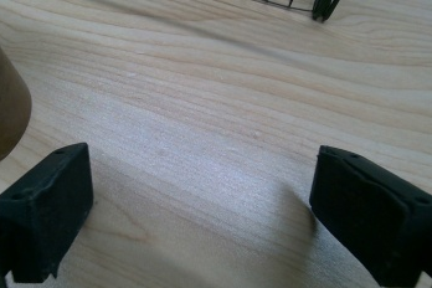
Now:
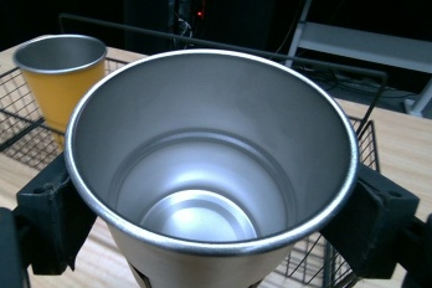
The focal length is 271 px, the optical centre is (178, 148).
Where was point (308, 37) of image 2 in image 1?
out of view
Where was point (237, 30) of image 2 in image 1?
out of view
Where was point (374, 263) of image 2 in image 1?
on the gripper
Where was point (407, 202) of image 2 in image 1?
on the gripper
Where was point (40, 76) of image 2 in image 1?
out of view
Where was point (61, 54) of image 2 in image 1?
out of view
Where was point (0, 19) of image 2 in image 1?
out of view
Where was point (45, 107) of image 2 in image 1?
out of view
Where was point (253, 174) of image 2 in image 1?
out of view
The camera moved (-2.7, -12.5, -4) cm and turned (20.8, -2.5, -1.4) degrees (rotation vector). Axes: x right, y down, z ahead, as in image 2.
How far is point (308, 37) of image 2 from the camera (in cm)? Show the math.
Same point in image 1: out of view, so can't triangulate
Depth by eye: about 155.3 cm
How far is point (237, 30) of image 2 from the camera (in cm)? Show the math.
Same point in image 1: out of view, so can't triangulate
Depth by eye: about 163.0 cm
